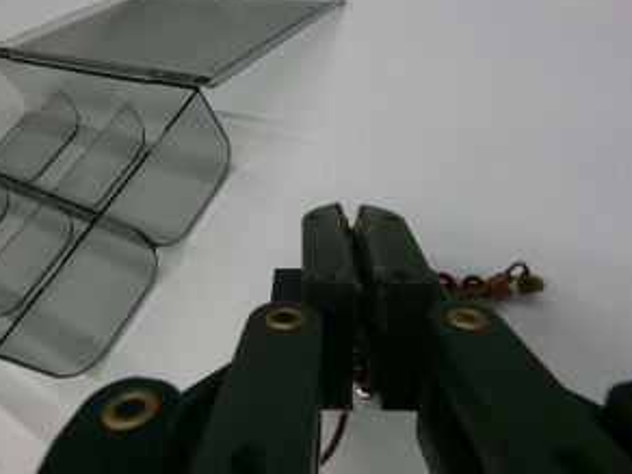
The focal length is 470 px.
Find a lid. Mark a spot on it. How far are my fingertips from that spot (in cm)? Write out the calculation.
Where the fingertips would meet: at (345, 241), depth ≈ 11.2 cm
Lid: at (221, 31), depth ≈ 29.2 cm
Ahead = object depth - fingertip depth = 29.2 - 11.2 = 18.0 cm
Right of the fingertips ≈ -6.3 cm
Down from the fingertips ≈ -12.0 cm
Straight-line distance = √(ahead² + right² + down²) = √(18.0² + (-6.3)² + (-12.0)²) = 22.5 cm
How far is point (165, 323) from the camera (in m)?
0.190
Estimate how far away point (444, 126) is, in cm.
20.4
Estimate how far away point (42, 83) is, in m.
0.270
